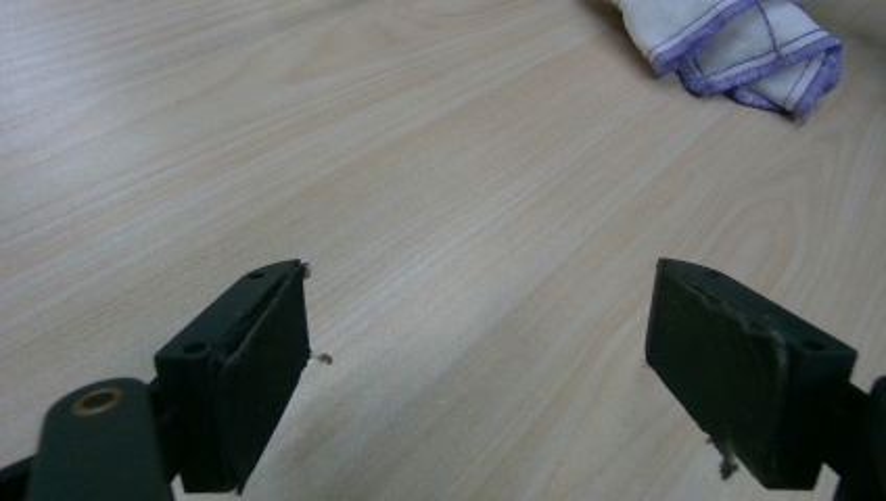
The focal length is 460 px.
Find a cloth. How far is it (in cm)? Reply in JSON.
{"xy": [747, 49], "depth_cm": 23.3}
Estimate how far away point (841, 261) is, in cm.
18.7
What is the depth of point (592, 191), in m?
0.184
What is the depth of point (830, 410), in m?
0.062
